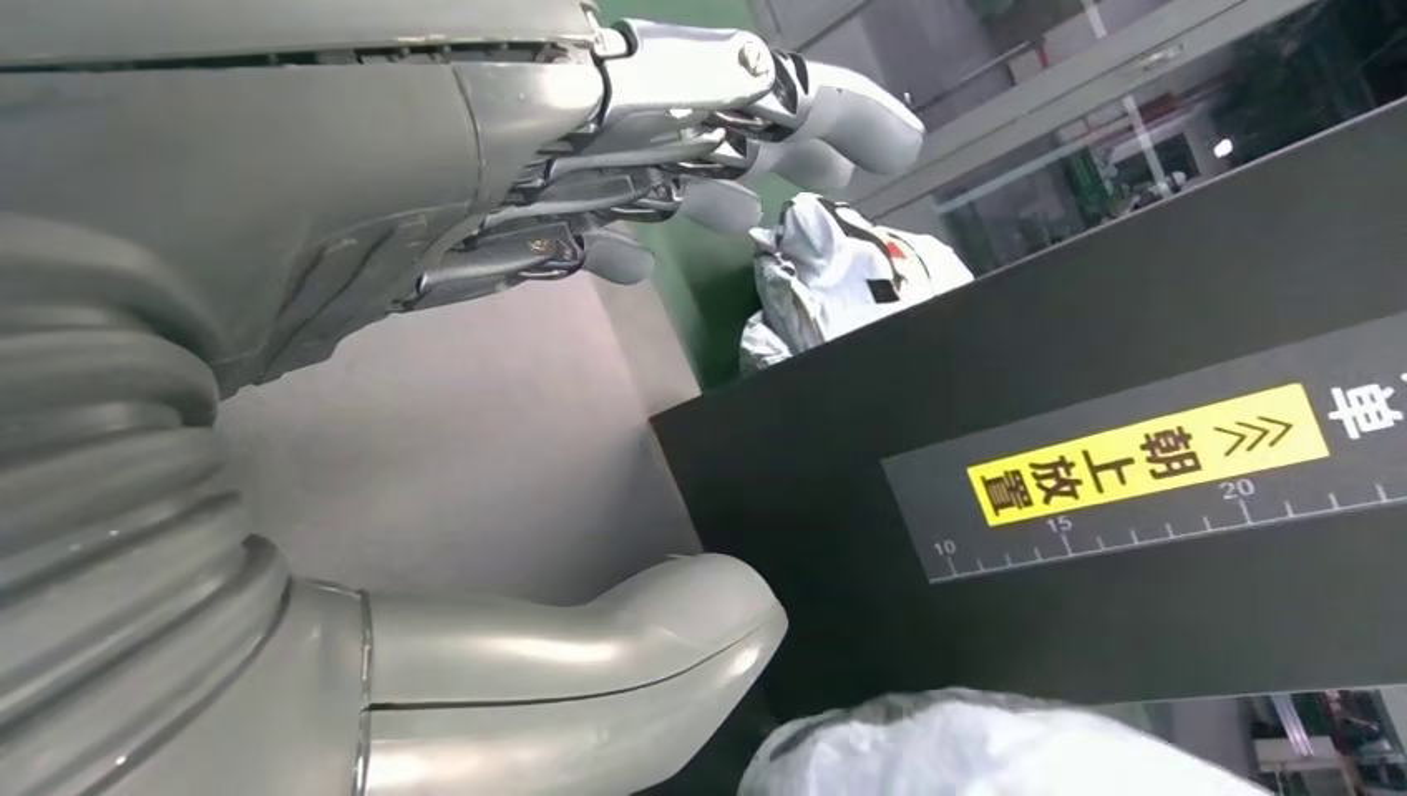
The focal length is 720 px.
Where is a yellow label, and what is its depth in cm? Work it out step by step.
Pixel: (1233, 438)
Opposite edges: (1140, 423), (1154, 491)
Apparent span = sqrt((1154 - 1140)^2 + (491 - 423)^2) = 69 px
Real span: about 2.2 cm
Distance = focal length * real span / apparent span = 720 * 2.2 / 69 = 23.0 cm
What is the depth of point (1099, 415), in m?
0.227
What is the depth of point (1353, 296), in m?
0.188
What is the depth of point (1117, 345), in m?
0.220
